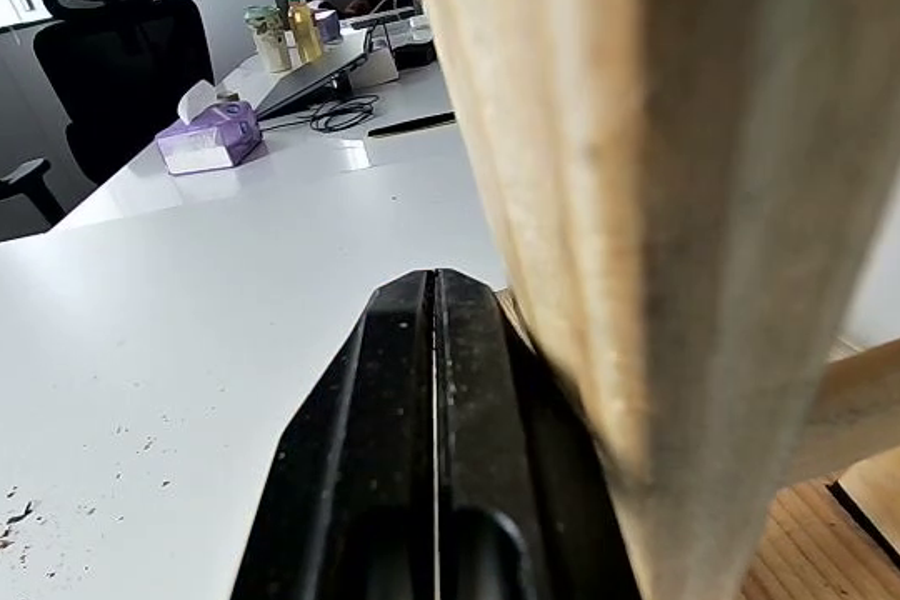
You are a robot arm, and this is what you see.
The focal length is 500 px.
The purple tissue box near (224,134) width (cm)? 7.7 centimetres.
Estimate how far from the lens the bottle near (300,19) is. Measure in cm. 117.1 centimetres.
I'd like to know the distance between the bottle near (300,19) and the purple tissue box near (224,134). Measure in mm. 614 millimetres.
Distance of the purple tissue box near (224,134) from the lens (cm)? 68.7 centimetres.
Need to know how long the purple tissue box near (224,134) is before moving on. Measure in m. 0.140 metres.
